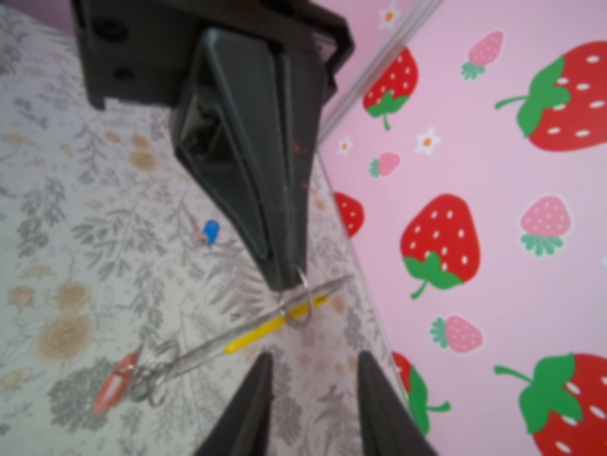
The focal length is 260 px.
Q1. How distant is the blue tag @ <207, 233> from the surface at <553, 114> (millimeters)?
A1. 625

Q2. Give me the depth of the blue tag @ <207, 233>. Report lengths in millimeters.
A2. 433

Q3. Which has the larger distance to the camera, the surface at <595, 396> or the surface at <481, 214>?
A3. surface at <481, 214>

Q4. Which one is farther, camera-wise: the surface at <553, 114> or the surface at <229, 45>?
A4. surface at <553, 114>

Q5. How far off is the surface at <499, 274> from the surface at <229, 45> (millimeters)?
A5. 551

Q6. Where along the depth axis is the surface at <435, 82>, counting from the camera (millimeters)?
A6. 593

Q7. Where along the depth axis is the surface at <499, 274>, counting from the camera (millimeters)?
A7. 452

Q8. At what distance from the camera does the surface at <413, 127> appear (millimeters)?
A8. 625

